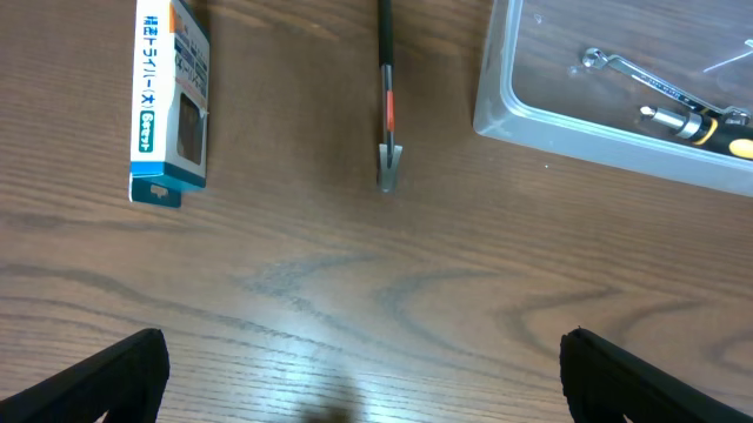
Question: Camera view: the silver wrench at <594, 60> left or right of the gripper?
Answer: right

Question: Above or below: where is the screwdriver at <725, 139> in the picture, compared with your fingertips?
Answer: above

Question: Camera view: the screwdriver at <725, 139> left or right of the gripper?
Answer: right

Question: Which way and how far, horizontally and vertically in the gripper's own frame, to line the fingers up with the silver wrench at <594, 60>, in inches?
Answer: 7.9 in right, 1.7 in up

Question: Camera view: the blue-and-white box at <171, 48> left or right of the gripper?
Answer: left

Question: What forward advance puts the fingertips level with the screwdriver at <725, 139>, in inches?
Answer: 10.4 in

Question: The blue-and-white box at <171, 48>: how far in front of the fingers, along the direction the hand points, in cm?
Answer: 20.1 cm

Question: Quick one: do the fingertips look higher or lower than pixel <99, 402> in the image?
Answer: higher

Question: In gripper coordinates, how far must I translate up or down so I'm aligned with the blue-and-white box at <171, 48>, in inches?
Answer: 2.3 in up

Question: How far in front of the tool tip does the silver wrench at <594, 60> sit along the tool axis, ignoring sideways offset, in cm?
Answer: 31.1 cm

